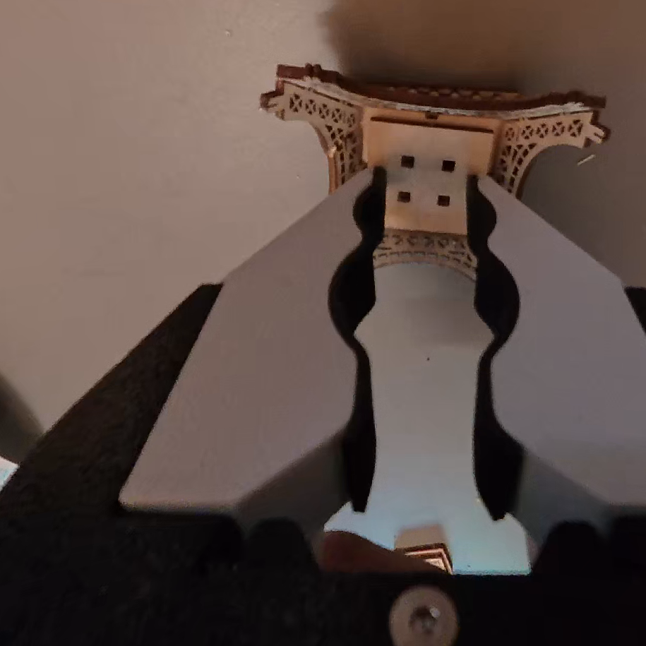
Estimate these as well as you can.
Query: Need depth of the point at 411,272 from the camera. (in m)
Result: About 0.182 metres.
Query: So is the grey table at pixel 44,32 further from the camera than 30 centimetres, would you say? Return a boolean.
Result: False
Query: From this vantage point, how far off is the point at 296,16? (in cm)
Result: I'd say 13.3 centimetres.
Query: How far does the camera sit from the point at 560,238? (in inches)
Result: The depth is 3.9 inches.
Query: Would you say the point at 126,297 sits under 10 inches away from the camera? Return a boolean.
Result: True
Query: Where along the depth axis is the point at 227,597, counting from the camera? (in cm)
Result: Its depth is about 5.9 centimetres.
